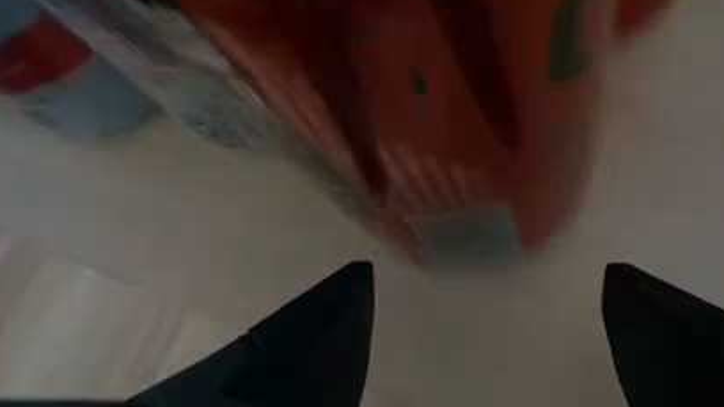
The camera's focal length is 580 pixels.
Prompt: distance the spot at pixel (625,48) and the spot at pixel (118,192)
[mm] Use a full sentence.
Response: As the crow flies, the spot at pixel (625,48) to the spot at pixel (118,192) is 156 mm.

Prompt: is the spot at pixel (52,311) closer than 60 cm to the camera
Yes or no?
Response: yes

